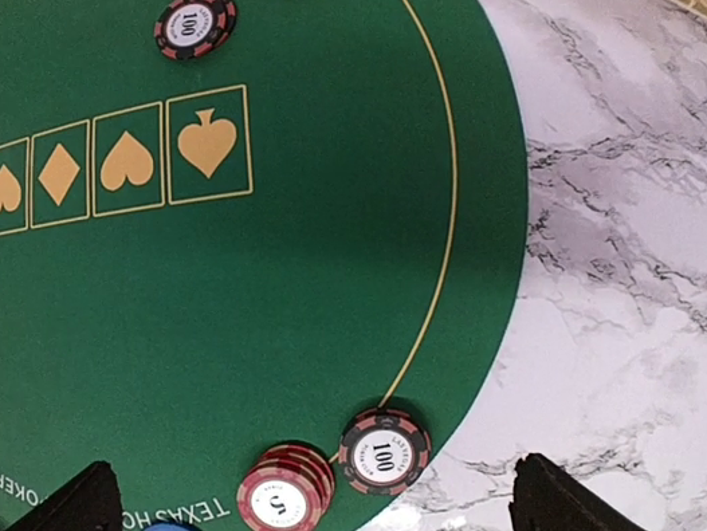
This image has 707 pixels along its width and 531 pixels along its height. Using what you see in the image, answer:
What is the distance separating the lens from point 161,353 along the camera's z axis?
0.209 m

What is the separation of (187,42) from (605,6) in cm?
23.2

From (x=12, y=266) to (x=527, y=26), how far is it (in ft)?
1.028

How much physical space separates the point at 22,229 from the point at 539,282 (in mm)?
276

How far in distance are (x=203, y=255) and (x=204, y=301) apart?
22mm

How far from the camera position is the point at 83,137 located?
8.42 inches

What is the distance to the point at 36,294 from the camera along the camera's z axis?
21.3 centimetres

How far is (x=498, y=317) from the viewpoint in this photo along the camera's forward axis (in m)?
0.204

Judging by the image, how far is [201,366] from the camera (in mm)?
208

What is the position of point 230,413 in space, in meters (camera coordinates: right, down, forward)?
(-0.058, 0.071, 0.207)

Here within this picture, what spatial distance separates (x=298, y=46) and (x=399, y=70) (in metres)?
0.051

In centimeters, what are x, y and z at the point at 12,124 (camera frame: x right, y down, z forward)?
(-20.4, -8.6, 21.6)

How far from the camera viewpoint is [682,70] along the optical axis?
0.675 ft

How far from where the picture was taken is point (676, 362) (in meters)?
0.203

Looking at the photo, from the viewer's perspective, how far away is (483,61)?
208mm

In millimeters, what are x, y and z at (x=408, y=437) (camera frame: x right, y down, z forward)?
(25, 76, 194)

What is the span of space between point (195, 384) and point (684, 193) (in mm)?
272

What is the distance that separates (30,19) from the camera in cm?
21.8
